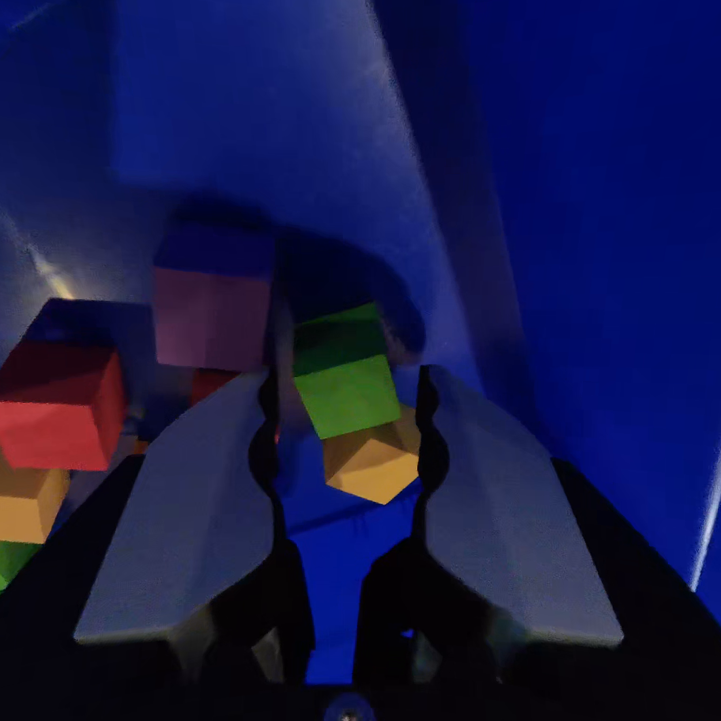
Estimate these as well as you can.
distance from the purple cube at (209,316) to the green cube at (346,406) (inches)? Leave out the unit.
1.7
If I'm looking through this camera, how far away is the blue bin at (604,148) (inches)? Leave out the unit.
2.9
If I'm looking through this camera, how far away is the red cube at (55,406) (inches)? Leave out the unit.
4.4
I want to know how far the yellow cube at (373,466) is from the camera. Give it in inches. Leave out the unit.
5.6
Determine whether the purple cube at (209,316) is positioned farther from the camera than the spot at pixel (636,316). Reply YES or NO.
YES
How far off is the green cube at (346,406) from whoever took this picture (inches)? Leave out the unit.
4.9
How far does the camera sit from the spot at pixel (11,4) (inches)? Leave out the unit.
3.6
